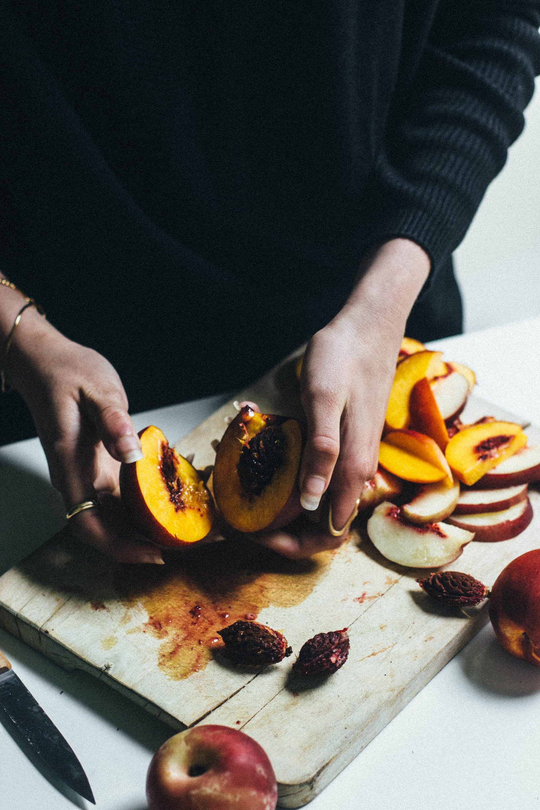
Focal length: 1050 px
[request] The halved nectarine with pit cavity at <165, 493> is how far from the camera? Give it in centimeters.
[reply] Looks like 56.9 centimeters.
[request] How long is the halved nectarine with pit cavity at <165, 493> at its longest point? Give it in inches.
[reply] About 2.6 inches.
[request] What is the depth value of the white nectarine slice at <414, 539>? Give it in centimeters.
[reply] I'd estimate 59.2 centimeters.
